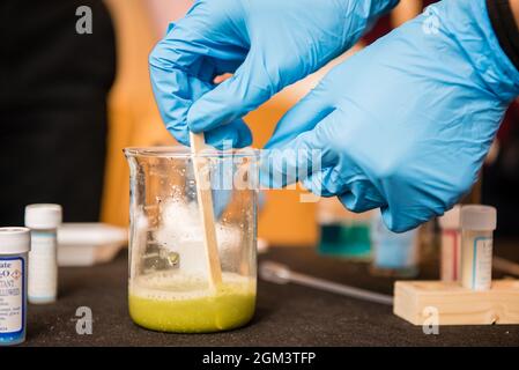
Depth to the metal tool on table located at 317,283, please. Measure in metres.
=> 0.64 m or so.
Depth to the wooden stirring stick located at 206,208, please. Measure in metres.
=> 0.51 m or so.
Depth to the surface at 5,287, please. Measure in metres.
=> 0.49 m or so.
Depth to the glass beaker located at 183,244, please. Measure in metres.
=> 0.52 m or so.
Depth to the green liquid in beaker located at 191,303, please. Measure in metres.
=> 0.51 m or so.
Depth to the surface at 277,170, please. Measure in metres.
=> 0.55 m or so.
